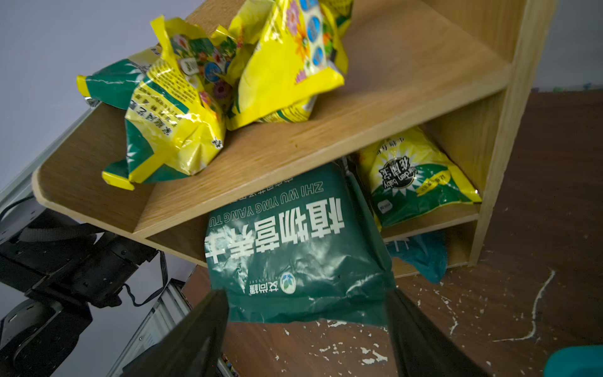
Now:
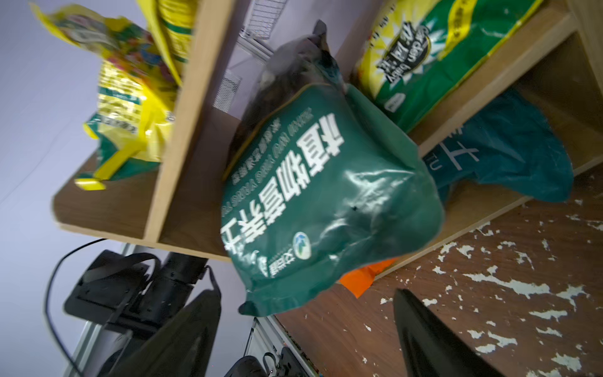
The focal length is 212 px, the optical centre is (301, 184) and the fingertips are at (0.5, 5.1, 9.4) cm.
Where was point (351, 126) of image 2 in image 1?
[351, 218]
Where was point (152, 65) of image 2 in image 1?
[209, 81]
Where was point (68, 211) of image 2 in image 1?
[57, 187]
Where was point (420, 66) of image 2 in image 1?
[404, 188]
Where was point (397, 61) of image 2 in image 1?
[392, 175]
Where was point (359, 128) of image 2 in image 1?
[356, 223]
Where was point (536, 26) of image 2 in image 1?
[465, 209]
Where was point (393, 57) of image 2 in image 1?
[390, 170]
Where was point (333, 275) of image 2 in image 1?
[306, 312]
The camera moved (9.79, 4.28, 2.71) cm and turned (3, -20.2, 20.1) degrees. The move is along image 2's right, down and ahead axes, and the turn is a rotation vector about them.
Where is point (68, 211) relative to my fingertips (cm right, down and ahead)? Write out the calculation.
Same point in image 1: (57, 187)
Lens distortion: small
Corrected for the turn = (57, 187) rotated by (-3, 20.2, -20.1) degrees = (195, 249)
Parallax in x = 195 - 68 = 127 px
Pixels from centre = 195 - 301 = -106 px
Depth = (focal length * move right - pixels from centre * move ahead) / parallax = (212 * 9.79 - (-106) * 2.71) / 127 = (2075.48 - (-287.26)) / 127 = 2362.74 / 127 = 18.6 cm
Right of the camera ~ -20.6 cm
Down from the camera ~ 2.2 cm
Offset = (right, down, depth) - fingertips = (-20.6, 2.2, 18.6) - (0.5, 5.1, 9.4) = (-21.1, -2.9, 9.2) cm
Between the fingers? no
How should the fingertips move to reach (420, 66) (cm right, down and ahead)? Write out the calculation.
Same point in image 1: (404, 188)
Lens distortion: small
Corrected for the turn = (404, 188) rotated by (-3, 20.2, -20.1) degrees = (514, 140)
Parallax in x = 514 - 420 = 94 px
Pixels from centre = 514 - 301 = 213 px
Depth = (focal length * move right - pixels from centre * move ahead) / parallax = (212 * 9.79 - 213 * 2.71) / 94 = (2075.48 - 577.23) / 94 = 1498.25 / 94 = 15.9 cm
Right of the camera ~ 8.9 cm
Down from the camera ~ -8.2 cm
Offset = (right, down, depth) - fingertips = (8.9, -8.2, 15.9) - (0.5, 5.1, 9.4) = (8.4, -13.3, 6.5) cm
Between the fingers? no
